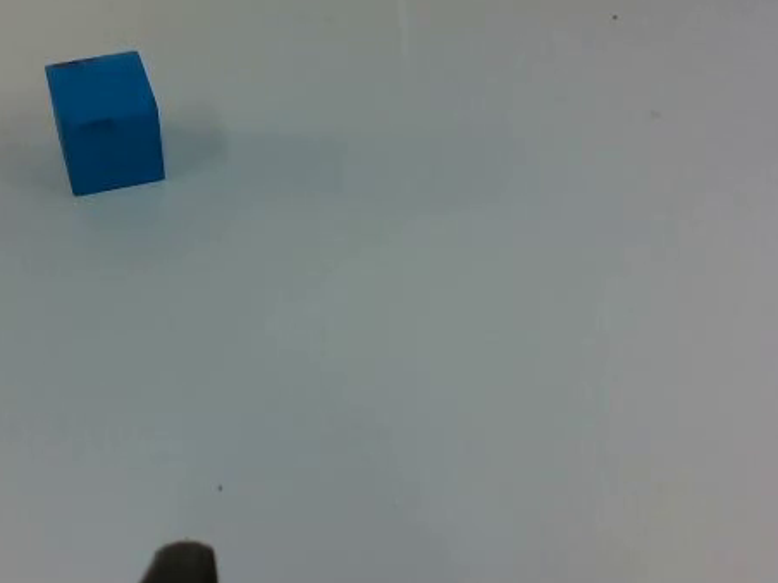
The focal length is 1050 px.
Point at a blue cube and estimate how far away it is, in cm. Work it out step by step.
Position in the image: (102, 97)
Edge pixels: (95, 58), (120, 186)
Span in the image = √((120 - 95)² + (186 - 58)²) = 130 px
Real span ≈ 6.7 cm
Distance = focal length · real span / span in the image = 1050 · 6.7 / 130 = 54.1 cm
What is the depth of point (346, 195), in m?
0.56
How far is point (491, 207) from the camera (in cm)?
55.3
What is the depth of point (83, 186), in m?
0.56
